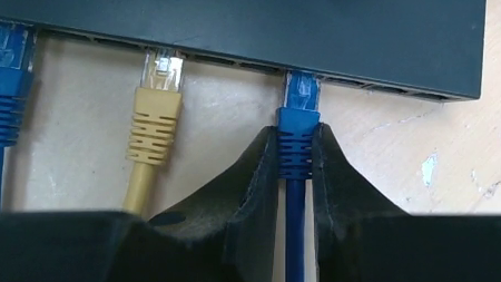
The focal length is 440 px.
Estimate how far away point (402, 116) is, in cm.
16.7
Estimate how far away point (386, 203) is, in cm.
8.3
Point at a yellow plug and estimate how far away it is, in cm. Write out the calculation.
Position in the image: (157, 98)
Edges: (131, 129), (174, 134)
Size in the image = sqrt((174 - 131)^2 + (134 - 129)^2) = 43 px
True size: about 1.3 cm
Depth = focal length * true size / size in the image = 440 * 1.3 / 43 = 13.3 cm
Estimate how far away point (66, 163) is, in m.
0.137
